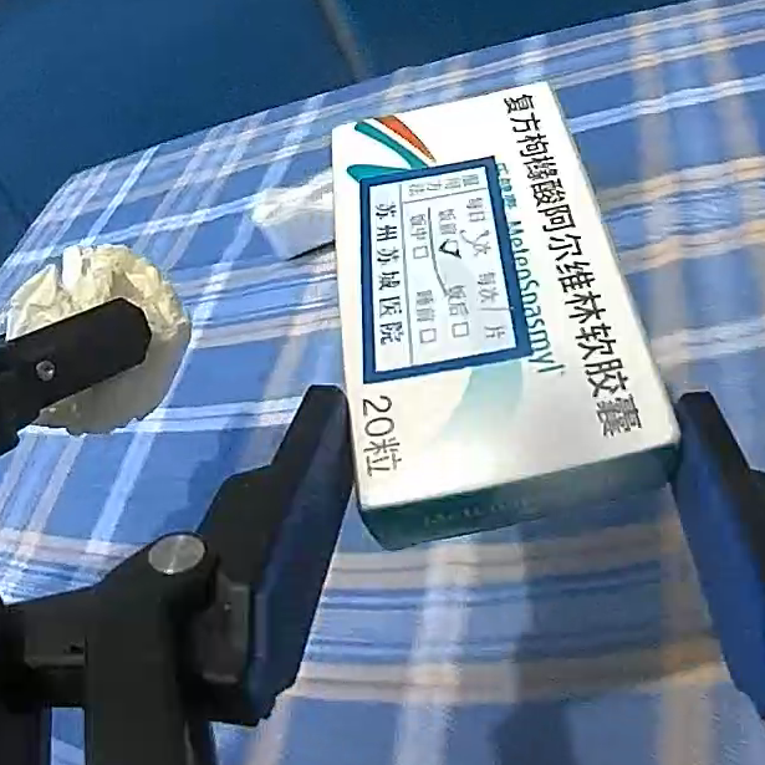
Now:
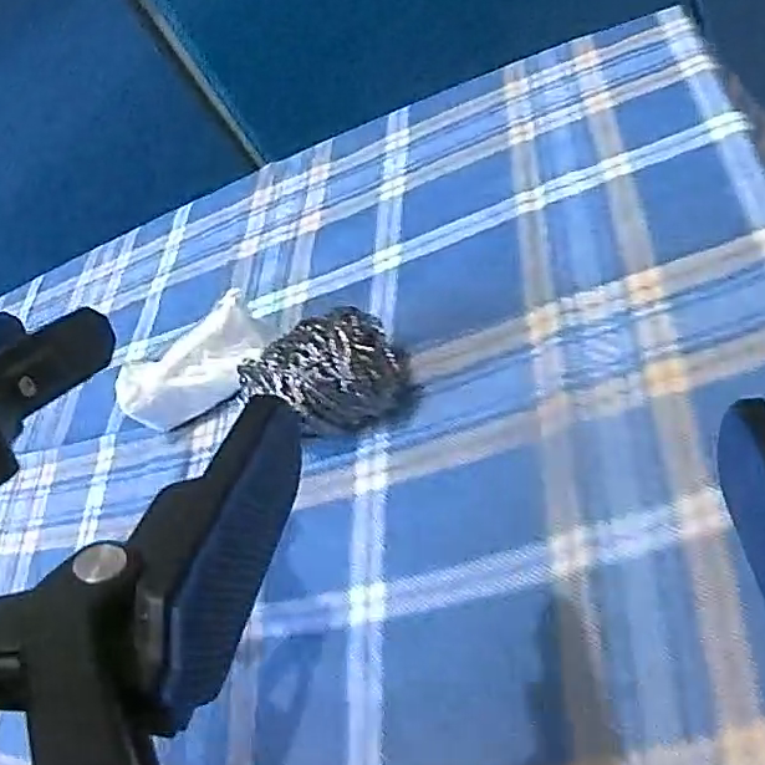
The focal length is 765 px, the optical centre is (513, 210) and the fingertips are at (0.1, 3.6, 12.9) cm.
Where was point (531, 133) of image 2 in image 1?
[655, 61]
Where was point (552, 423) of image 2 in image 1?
[663, 257]
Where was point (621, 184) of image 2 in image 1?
[733, 100]
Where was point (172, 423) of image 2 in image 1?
[295, 249]
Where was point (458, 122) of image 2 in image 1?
[589, 48]
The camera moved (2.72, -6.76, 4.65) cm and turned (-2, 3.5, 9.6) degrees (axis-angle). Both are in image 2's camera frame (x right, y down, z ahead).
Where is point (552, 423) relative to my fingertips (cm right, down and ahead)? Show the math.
Match in image 1: (663, 257)
Lens distortion: small
With the camera's turn undone = (663, 257) rotated by (2, -3.5, -9.6) degrees = (619, 209)
Shift in y = 209 − 423 = -214 px
Pixels from centre = 209 − 210 = -1 px
Depth = (focal length × move down − pixels from centre × move ahead) ÷ shift = (765 × (-6.76) − (-1) × 4.65) ÷ (-214) = (-5171.4 − (-4.65)) ÷ (-214) = -5166.75 ÷ (-214) = 24.1 cm
Right of the camera ≈ 1.3 cm
Down from the camera ≈ 6.9 cm
Offset = (right, down, depth) − fingertips = (1.3, 6.9, 24.1) − (0.1, 3.6, 12.9) = (1.2, 3.3, 11.2) cm
Is that point where the fingertips would close? no
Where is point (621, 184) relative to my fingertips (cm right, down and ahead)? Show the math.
Match in image 1: (733, 100)
Lens distortion: small
With the camera's turn undone = (733, 100) rotated by (2, -3.5, -9.6) degrees = (661, 43)
Shift in y = 43 − 184 = -141 px
Pixels from centre = 43 − 210 = -167 px
Depth = (focal length × move down − pixels from centre × move ahead) ÷ shift = (765 × (-6.76) − (-167) × 4.65) ÷ (-141) = (-5171.4 − (-776.55)) ÷ (-141) = -4394.85 ÷ (-141) = 31.2 cm
Right of the camera = (x − centre x) × depth ÷ focal length = (621 − 513) × 31.2 ÷ 765 = 4.4 cm
Down from the camera = (y − centre y) × depth ÷ focal length = (184 − 210) × 31.2 ÷ 765 = -1.1 cm
Offset = (right, down, depth) − fingertips = (4.4, -1.1, 31.2) − (0.1, 3.6, 12.9) = (4.3, -4.7, 18.3) cm
Is that point where the fingertips would close? no
